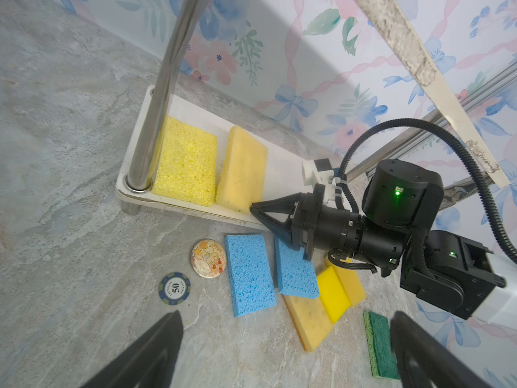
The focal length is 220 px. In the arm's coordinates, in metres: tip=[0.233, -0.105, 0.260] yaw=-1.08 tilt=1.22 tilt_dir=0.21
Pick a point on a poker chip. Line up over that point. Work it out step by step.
Poker chip: pixel (174, 287)
Going straight down, the gripper lands at: (152, 361)
Error right in the image ~ 0.001 m
Error up in the image ~ 0.078 m
Image right, in the arm's axes = (cos(yaw), sin(yaw)) = (cos(-1.08), sin(-1.08)) = (0.471, -0.882)
Image up, in the arm's axes = (-sin(yaw), cos(yaw)) = (0.882, 0.471)
Move = error right * image right + error up * image up = 0.001 * (0.471, -0.882) + 0.078 * (0.882, 0.471) = (0.069, 0.036) m
Goal = tip + move = (0.233, -0.105) + (0.069, 0.036) = (0.302, -0.069) m
Distance to move = sqrt(0.069**2 + 0.036**2) = 0.078 m
Already lined up (within 0.02 m)? 0.078 >= 0.02, so no
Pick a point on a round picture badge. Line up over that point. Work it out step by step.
Round picture badge: pixel (209, 258)
Going straight down, the gripper lands at: (152, 361)
Error right in the image ~ 0.038 m
Error up in the image ~ 0.125 m
Image right, in the arm's axes = (cos(yaw), sin(yaw)) = (cos(-1.08), sin(-1.08)) = (0.471, -0.882)
Image up, in the arm's axes = (-sin(yaw), cos(yaw)) = (0.882, 0.471)
Move = error right * image right + error up * image up = 0.038 * (0.471, -0.882) + 0.125 * (0.882, 0.471) = (0.128, 0.025) m
Goal = tip + move = (0.233, -0.105) + (0.128, 0.025) = (0.361, -0.080) m
Distance to move = sqrt(0.128**2 + 0.025**2) = 0.130 m
Already lined up (within 0.02 m)? 0.130 >= 0.02, so no
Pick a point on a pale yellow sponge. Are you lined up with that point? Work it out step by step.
Pale yellow sponge: pixel (242, 168)
Going straight down, the gripper lands at: (152, 361)
Error right in the image ~ 0.036 m
Error up in the image ~ 0.243 m
Image right, in the arm's axes = (cos(yaw), sin(yaw)) = (cos(-1.08), sin(-1.08)) = (0.471, -0.882)
Image up, in the arm's axes = (-sin(yaw), cos(yaw)) = (0.882, 0.471)
Move = error right * image right + error up * image up = 0.036 * (0.471, -0.882) + 0.243 * (0.882, 0.471) = (0.231, 0.083) m
Goal = tip + move = (0.233, -0.105) + (0.231, 0.083) = (0.464, -0.022) m
Distance to move = sqrt(0.231**2 + 0.083**2) = 0.245 m
Lined up (within 0.02 m)? 0.245 >= 0.02, so no
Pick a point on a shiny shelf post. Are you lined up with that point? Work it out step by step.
Shiny shelf post: pixel (158, 101)
Going straight down, the gripper lands at: (152, 361)
Error right in the image ~ -0.087 m (as if seen from straight overhead; perspective puts the point's pixel right of the landing spot)
Error up in the image ~ 0.149 m
Image right, in the arm's axes = (cos(yaw), sin(yaw)) = (cos(-1.08), sin(-1.08)) = (0.471, -0.882)
Image up, in the arm's axes = (-sin(yaw), cos(yaw)) = (0.882, 0.471)
Move = error right * image right + error up * image up = -0.087 * (0.471, -0.882) + 0.149 * (0.882, 0.471) = (0.090, 0.147) m
Goal = tip + move = (0.233, -0.105) + (0.090, 0.147) = (0.323, 0.042) m
Distance to move = sqrt(0.090**2 + 0.147**2) = 0.172 m
Lined up (within 0.02 m)? 0.172 >= 0.02, so no
